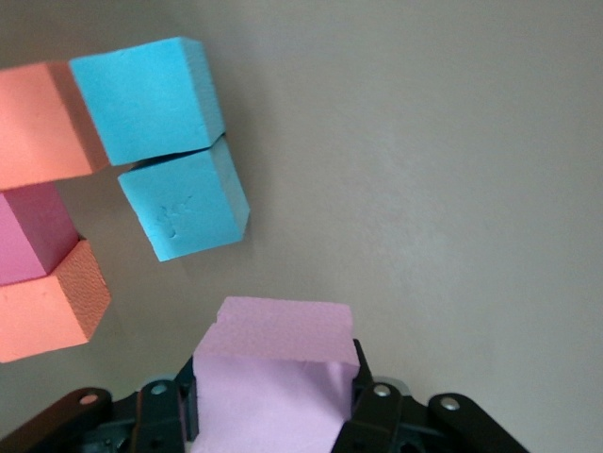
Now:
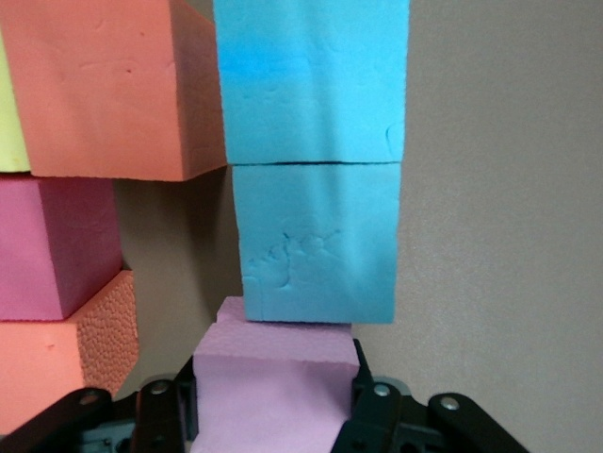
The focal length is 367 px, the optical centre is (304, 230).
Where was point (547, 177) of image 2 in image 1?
[337, 116]
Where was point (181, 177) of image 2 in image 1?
[91, 171]
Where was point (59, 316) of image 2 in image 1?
[44, 273]
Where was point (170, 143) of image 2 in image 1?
[76, 152]
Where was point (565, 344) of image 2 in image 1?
[384, 221]
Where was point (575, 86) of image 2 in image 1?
[335, 53]
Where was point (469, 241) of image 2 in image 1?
[302, 168]
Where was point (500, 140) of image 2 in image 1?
[300, 97]
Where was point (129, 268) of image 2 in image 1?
[84, 238]
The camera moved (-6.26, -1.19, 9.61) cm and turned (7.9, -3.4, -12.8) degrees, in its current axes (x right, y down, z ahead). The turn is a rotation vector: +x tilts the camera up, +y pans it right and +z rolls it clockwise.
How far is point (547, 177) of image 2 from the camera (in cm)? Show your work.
In image 1: (337, 116)
Lens distortion: small
Without the rotation = (337, 116) rotated by (-7.9, 3.4, 12.8) degrees = (376, 181)
Parallax in x = 376 - 547 = -171 px
Pixels from centre = 376 - 304 = 72 px
Depth = (focal length * move right - pixels from centre * move ahead) / parallax = (367 * (-6.26) - 72 * 9.61) / (-171) = (-2297.42 - 691.92) / (-171) = -2989.34 / (-171) = 17.5 cm
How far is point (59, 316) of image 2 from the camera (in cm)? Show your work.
In image 1: (44, 273)
Lens distortion: small
Without the rotation = (44, 273) rotated by (-7.9, 3.4, 12.8) degrees = (63, 267)
Parallax in y = 267 - 316 = -49 px
Pixels from centre = 267 - 230 = 37 px
Depth = (focal length * move down - pixels from centre * move ahead) / parallax = (367 * (-1.19) - 37 * 9.61) / (-49) = (-436.73 - 355.57) / (-49) = -792.3 / (-49) = 16.2 cm
